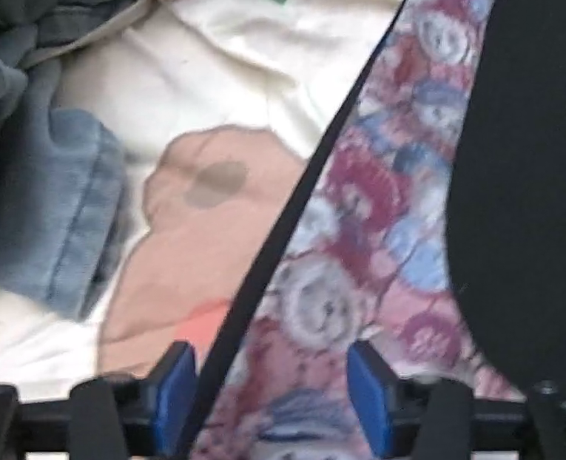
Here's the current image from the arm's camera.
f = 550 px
Give the depth of point [314, 308] relative to the camera.
Judging by eye, point [314, 308] is 20.4 cm from the camera.
Out of point [325, 9] and point [339, 362], which is closer in?
Of the two, point [325, 9] and point [339, 362], the one nearest the camera is point [339, 362].
Estimate how far from the lens point [29, 328] is.
In this image, the depth of point [29, 328] is roughly 20.4 cm.
